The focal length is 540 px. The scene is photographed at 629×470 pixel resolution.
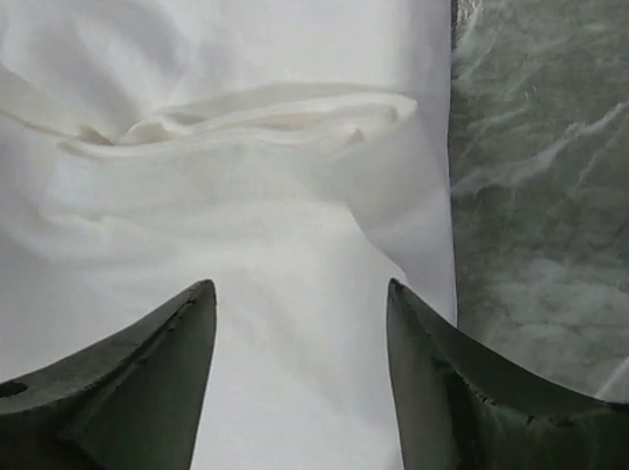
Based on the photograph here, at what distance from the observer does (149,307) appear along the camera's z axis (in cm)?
24.8

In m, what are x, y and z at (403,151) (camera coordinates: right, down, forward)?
(0.028, -0.026, 0.168)

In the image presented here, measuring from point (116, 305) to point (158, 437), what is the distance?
0.561 feet

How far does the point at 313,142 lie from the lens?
0.171 m

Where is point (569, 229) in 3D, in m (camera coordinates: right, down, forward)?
(0.085, -0.002, 0.177)

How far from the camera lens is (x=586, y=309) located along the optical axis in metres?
0.183

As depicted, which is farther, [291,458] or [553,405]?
[291,458]

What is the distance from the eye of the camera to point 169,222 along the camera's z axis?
8.48 inches

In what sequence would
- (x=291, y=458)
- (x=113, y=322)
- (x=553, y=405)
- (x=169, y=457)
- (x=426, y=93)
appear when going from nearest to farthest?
(x=553, y=405) < (x=169, y=457) < (x=426, y=93) < (x=291, y=458) < (x=113, y=322)

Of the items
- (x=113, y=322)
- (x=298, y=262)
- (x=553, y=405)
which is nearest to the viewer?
(x=553, y=405)

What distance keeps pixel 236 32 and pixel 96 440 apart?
0.155 metres

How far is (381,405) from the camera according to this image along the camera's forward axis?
8.17 inches

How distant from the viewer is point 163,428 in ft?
0.328

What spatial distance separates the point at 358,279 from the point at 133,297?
0.375 ft

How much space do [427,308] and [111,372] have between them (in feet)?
0.220

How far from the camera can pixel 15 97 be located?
253 mm

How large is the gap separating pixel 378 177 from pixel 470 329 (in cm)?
7.3

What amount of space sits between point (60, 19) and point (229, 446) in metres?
0.189

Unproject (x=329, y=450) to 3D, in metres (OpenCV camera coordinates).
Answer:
(0.006, 0.088, 0.221)

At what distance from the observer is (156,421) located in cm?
9.6

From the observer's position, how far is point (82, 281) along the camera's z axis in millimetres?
256

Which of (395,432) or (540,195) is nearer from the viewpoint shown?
(540,195)

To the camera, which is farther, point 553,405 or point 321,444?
point 321,444
